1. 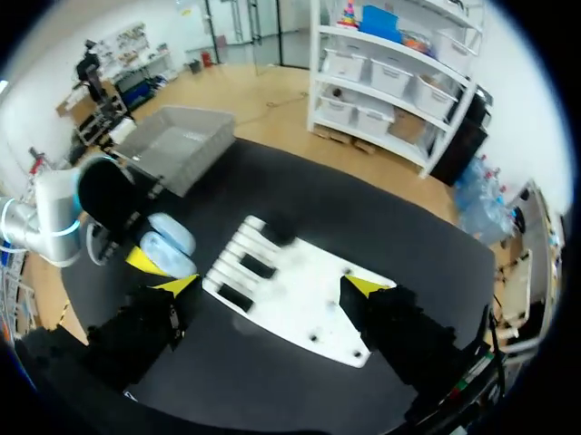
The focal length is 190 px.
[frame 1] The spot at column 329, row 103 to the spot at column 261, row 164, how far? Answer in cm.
125.7 cm.
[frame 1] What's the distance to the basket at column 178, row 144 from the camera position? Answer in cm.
49.2 cm.
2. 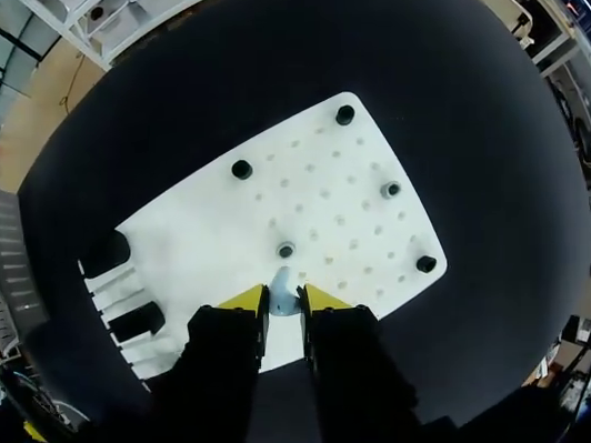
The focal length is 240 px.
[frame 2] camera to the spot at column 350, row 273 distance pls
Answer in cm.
15.3 cm.
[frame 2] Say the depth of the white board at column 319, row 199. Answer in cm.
15.4 cm.
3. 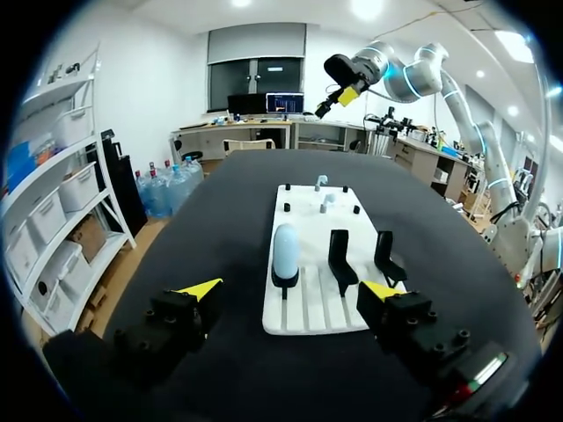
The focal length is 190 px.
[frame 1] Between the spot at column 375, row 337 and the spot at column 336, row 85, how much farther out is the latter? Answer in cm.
112.5 cm.
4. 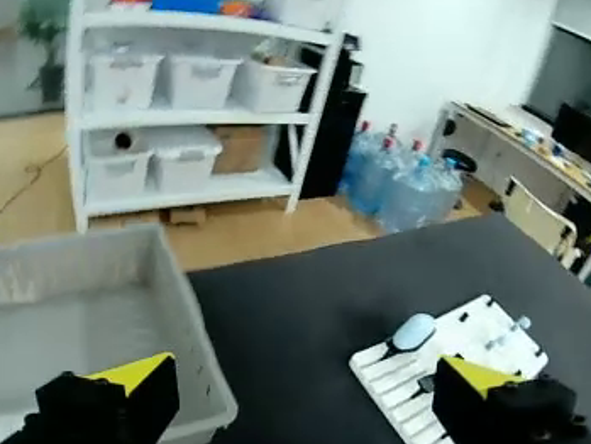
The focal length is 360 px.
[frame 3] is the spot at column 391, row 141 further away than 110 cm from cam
Yes.
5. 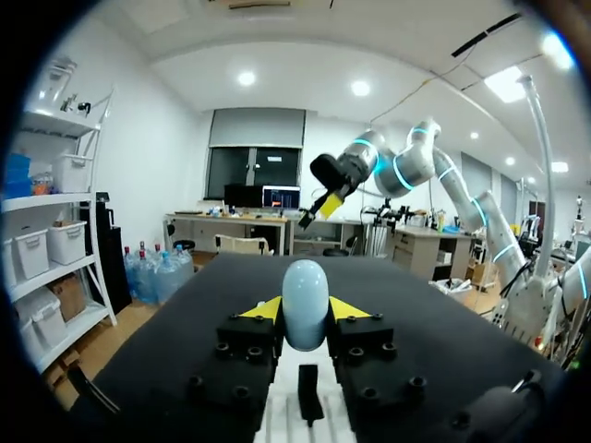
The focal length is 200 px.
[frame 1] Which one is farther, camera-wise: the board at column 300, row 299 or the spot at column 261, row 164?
The spot at column 261, row 164.
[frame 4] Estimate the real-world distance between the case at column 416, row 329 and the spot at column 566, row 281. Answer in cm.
55.0 cm.
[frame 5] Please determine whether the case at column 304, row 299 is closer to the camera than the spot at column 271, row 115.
Yes.
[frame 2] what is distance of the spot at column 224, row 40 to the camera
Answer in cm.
16.1 cm.
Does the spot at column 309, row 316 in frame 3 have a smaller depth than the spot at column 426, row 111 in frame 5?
Yes.
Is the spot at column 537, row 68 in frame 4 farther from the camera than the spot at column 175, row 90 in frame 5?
Yes.
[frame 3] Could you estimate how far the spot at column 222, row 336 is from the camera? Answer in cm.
13.5 cm.
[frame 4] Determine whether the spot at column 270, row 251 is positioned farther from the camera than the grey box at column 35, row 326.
Yes.
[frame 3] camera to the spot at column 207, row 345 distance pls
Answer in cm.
12.4 cm.
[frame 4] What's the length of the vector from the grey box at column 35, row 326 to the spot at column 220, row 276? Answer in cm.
24.6 cm.
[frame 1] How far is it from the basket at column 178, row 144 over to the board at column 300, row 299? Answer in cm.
52.1 cm.
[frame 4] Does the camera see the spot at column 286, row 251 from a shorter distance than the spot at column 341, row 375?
No.
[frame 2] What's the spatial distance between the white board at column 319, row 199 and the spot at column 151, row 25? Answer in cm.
27.5 cm.
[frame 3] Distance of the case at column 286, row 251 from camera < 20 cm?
Yes.
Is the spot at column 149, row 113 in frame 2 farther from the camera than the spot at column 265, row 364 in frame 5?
Yes.
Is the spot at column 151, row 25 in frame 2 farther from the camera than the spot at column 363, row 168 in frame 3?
No.
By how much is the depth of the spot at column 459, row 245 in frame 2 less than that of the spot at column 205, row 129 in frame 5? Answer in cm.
256.2 cm.
